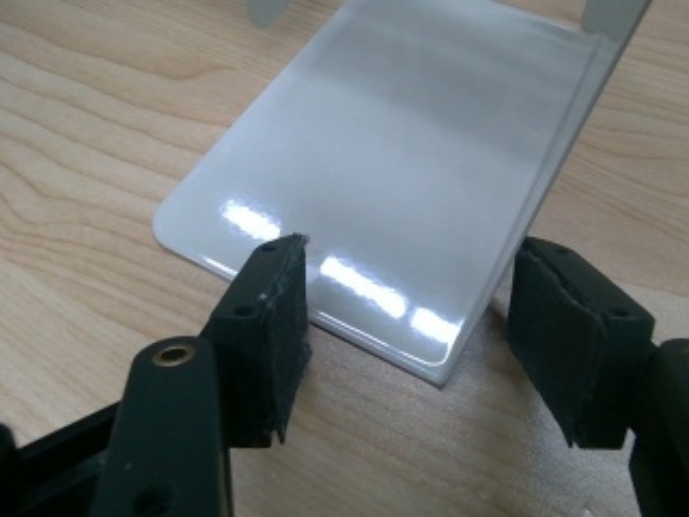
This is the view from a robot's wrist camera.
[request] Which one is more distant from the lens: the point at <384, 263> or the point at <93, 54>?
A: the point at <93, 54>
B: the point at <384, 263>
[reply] A: the point at <93, 54>
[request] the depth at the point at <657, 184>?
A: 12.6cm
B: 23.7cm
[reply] A: 12.6cm
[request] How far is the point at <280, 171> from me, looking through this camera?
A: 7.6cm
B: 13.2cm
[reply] B: 13.2cm
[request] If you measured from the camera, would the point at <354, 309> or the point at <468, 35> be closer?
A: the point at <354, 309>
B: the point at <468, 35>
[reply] A: the point at <354, 309>
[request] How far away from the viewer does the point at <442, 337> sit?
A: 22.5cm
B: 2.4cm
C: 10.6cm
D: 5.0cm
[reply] C: 10.6cm
